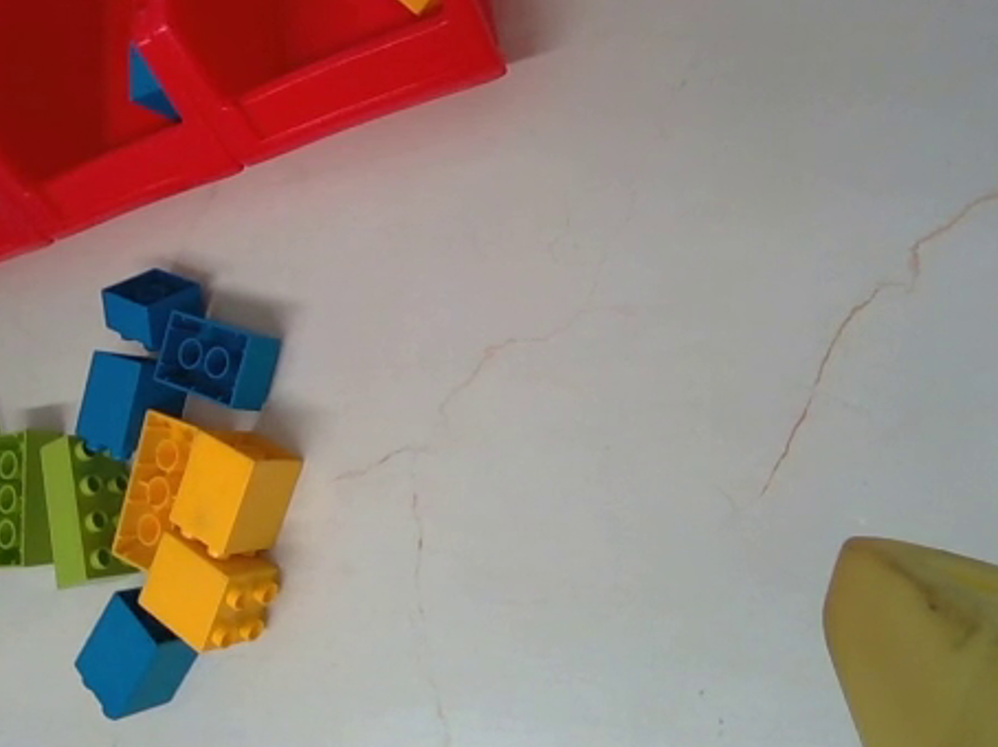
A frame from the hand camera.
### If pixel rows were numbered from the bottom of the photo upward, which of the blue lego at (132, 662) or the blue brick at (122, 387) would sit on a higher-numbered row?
The blue brick.

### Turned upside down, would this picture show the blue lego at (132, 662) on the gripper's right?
Yes.

